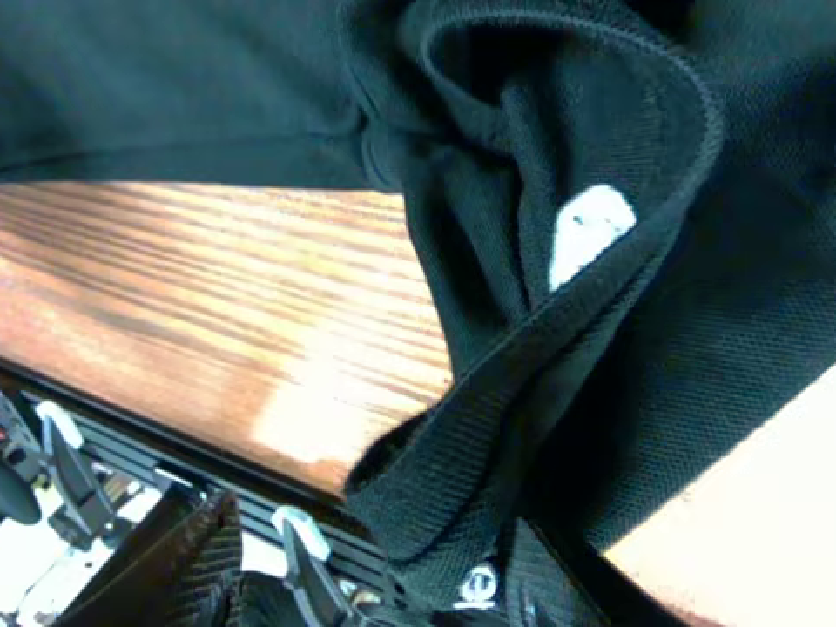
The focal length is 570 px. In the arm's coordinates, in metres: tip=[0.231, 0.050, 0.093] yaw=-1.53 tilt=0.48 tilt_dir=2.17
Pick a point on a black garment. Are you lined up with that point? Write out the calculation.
Black garment: at (746, 110)
Where the gripper would land: (502, 277)
Offset right in the picture ≈ 0.042 m
Offset up in the picture ≈ 0.047 m
Picture right, in the arm's axes = (cos(yaw), sin(yaw)) = (cos(-1.53), sin(-1.53)) = (0.041, -0.999)
Picture up, in the arm's axes = (-sin(yaw), cos(yaw)) = (0.999, 0.041)
Move = offset right × picture right + offset up × picture up = 0.042 × (0.041, -0.999) + 0.047 × (0.999, 0.041) = (0.049, -0.040) m
New position = tip + move = (0.231, 0.050) + (0.049, -0.040) = (0.280, 0.010) m
Distance to move = √(0.049² + (-0.040)²) = 0.063 m
Lined up (within 0.02 m)? 0.063 ≥ 0.02, so no
